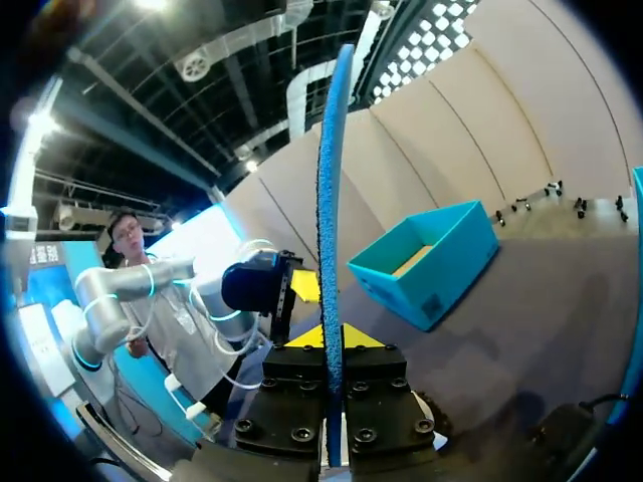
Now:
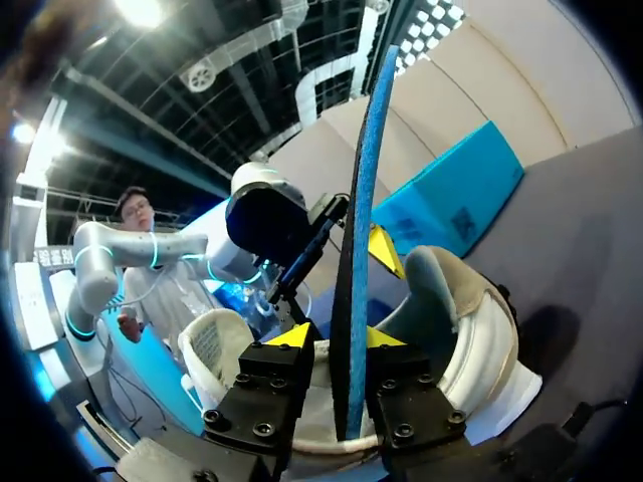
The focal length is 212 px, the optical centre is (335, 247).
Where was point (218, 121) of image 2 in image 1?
[207, 111]
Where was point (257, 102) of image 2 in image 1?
[248, 96]
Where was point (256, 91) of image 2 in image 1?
[248, 85]
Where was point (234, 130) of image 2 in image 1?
[222, 122]
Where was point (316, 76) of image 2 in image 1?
[310, 75]
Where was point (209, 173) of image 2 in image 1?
[193, 164]
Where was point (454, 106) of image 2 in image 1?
[445, 127]
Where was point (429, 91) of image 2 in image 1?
[422, 109]
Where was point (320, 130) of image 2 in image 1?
[309, 140]
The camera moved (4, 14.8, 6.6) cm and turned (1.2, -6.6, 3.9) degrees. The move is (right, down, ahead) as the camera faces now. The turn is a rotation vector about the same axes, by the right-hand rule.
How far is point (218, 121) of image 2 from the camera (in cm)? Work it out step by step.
In image 1: (207, 111)
Lens distortion: too large to triangulate
Estimated depth ~ 365.1 cm
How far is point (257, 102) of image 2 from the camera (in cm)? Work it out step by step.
In image 1: (248, 96)
Lens distortion: too large to triangulate
Estimated depth ~ 391.0 cm
